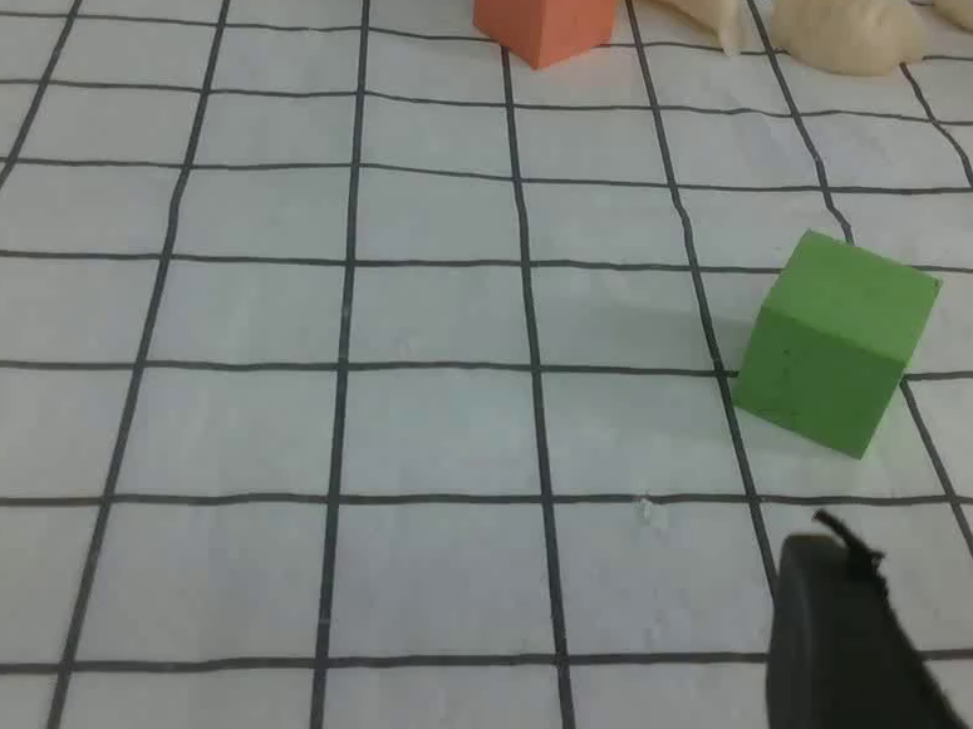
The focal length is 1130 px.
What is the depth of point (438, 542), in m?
0.25
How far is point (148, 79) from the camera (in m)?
0.37
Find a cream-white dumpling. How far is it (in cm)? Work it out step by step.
Location: (846, 24)
Endpoints: (772, 14), (924, 33)
Size in pixels = √((924 − 772)² + (33 − 14)²) = 153 px
Physical size ≈ 5.5 cm
Depth = focal length × physical size ÷ size in pixels = 1130 × 5.5 ÷ 153 = 40.6 cm
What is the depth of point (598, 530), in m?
0.26
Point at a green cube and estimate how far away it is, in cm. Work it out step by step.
Location: (846, 306)
Endpoints: (792, 431), (871, 253)
Size in pixels = √((871 − 792)² + (431 − 253)²) = 195 px
Physical size ≈ 4.7 cm
Depth = focal length × physical size ÷ size in pixels = 1130 × 4.7 ÷ 195 = 27.2 cm
